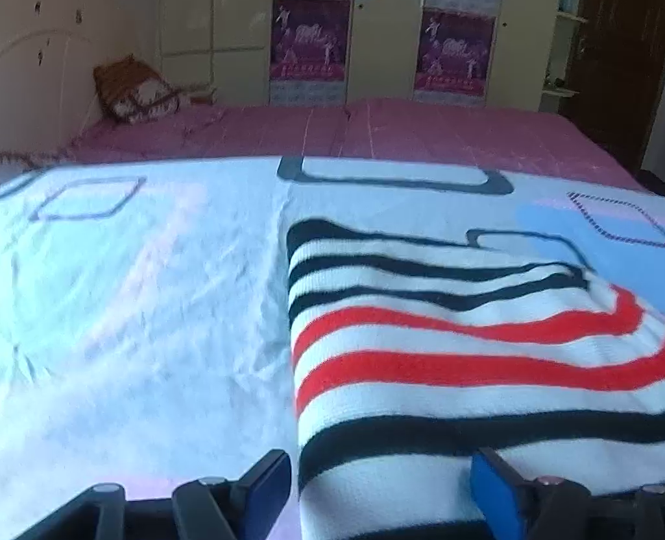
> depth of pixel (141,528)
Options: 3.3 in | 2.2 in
3.3 in
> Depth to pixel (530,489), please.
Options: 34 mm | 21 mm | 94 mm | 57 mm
94 mm
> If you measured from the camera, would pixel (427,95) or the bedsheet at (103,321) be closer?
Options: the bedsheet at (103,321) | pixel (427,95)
the bedsheet at (103,321)
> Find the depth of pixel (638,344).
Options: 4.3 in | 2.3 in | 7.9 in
7.9 in
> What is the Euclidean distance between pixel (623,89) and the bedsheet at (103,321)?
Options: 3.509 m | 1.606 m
3.509 m
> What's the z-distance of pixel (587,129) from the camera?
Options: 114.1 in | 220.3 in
114.1 in
